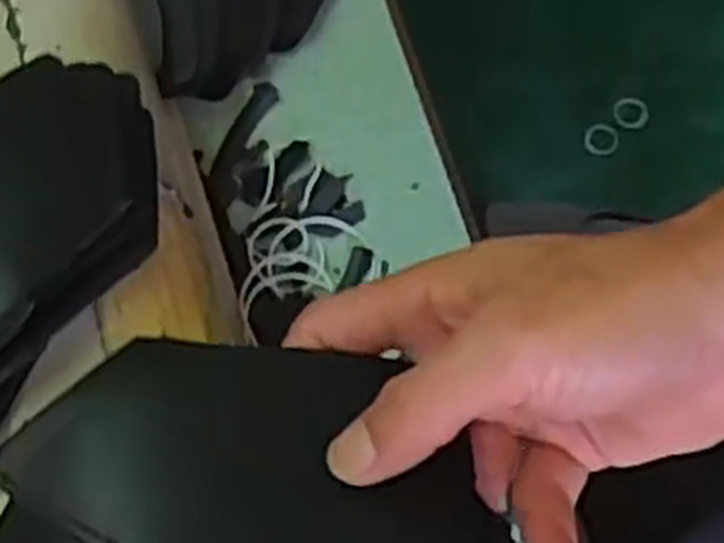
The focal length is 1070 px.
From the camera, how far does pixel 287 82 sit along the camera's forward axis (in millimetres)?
554

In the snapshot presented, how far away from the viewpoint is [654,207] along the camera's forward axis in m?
1.616

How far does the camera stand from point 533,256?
0.294 m

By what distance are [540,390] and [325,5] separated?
1.156ft

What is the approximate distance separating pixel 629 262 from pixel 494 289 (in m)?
0.035

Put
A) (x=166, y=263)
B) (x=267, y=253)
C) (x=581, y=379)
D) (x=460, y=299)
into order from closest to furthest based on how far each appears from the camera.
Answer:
(x=581, y=379) < (x=460, y=299) < (x=166, y=263) < (x=267, y=253)

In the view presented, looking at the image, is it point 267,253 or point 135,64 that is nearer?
point 135,64

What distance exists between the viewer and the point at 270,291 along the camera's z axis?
0.501m

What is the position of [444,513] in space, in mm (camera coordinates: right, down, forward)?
(23, 68, 310)

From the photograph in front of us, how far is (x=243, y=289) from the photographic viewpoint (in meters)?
0.496

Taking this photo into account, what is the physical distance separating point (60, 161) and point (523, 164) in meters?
1.283

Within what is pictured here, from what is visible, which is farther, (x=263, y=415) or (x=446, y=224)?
(x=446, y=224)

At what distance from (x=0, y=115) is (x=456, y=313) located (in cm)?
15.7

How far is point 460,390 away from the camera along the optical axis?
0.280m

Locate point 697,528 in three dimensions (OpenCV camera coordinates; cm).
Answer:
(13.5, 10.3, 45.6)

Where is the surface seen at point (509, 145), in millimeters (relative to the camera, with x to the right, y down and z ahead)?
(212, -182, 1561)

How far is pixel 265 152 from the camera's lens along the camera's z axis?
1.749ft

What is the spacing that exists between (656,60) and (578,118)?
0.555ft

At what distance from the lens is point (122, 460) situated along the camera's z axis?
309mm

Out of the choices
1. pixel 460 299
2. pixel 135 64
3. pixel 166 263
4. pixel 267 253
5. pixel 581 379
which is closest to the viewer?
pixel 581 379

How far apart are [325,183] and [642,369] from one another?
27.5cm

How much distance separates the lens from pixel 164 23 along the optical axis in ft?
1.706

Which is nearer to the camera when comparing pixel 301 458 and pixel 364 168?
pixel 301 458
